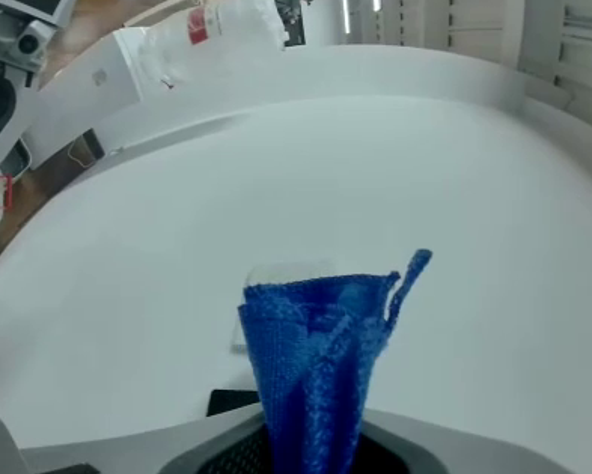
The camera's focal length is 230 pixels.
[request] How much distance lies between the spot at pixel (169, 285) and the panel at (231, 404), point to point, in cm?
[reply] About 14.9 cm, straight-line.
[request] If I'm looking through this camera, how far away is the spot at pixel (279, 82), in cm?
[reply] Maybe 110.2 cm.
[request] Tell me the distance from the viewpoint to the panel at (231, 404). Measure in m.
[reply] Depth: 0.115 m.
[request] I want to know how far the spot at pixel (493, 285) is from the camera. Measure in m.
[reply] Roughly 0.164 m.
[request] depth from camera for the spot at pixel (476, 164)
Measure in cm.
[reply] Roughly 35.8 cm from the viewpoint.
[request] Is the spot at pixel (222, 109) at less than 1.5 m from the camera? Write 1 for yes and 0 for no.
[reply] 1
